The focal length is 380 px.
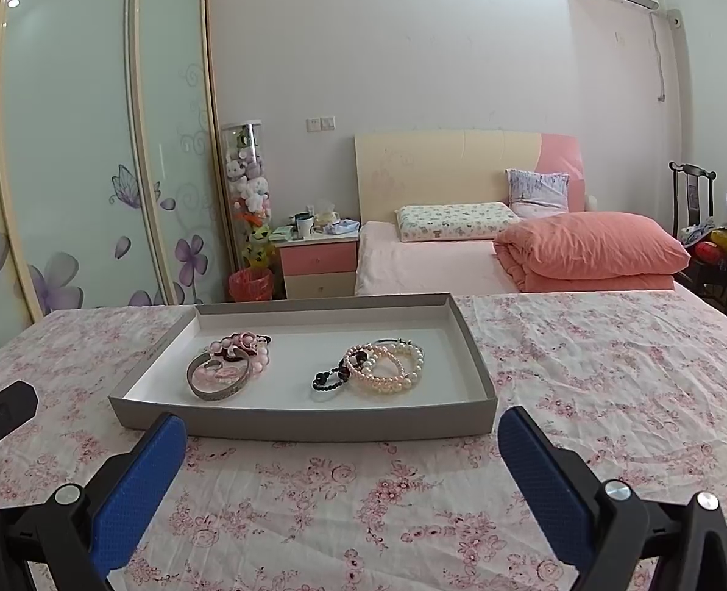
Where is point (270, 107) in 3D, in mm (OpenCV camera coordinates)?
(-570, -1196, 2119)

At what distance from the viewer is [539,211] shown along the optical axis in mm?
1997

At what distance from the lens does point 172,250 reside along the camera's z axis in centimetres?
168.8

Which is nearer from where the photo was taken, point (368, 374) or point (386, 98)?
point (368, 374)

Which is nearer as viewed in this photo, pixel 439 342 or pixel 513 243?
pixel 439 342

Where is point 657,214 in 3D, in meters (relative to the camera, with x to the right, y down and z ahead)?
(2.332, -0.649, 2.243)

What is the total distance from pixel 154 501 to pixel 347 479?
0.602 feet

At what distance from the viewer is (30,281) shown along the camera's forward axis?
30.38 inches

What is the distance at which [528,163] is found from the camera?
211.6 centimetres

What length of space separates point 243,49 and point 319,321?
233.0 cm

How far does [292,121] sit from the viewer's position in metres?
2.154

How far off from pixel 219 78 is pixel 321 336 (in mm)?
2349

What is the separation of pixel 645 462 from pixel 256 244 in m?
2.215

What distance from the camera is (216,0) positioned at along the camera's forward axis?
5.949 feet

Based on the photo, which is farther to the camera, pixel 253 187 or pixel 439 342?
pixel 253 187

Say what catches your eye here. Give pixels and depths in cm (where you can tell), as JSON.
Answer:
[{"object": "dark bead bracelet", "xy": [332, 382]}, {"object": "shallow grey box", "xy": [308, 424], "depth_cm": 26.2}, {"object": "silver bangle", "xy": [217, 382]}, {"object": "floral cloth", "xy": [588, 397], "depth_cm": 28.8}]

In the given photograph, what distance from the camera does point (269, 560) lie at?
0.176 meters

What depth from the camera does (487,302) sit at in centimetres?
49.5
